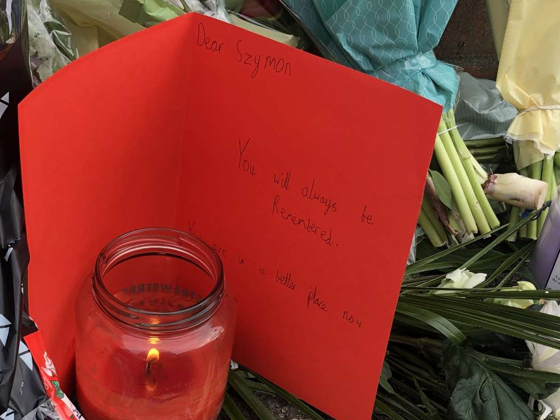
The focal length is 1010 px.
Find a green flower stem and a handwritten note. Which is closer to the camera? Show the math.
Green flower stem: at (465, 181), depth ≈ 72.6 cm
Handwritten note: at (234, 193), depth ≈ 57.6 cm
Comparison: 57.6 < 72.6
Closer to the camera: handwritten note
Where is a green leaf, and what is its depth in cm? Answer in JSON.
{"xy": [487, 413], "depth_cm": 55.5}
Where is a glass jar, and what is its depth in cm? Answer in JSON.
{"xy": [154, 339], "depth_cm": 53.3}
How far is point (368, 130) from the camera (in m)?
0.507
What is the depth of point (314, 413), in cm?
59.1
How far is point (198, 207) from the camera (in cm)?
60.1
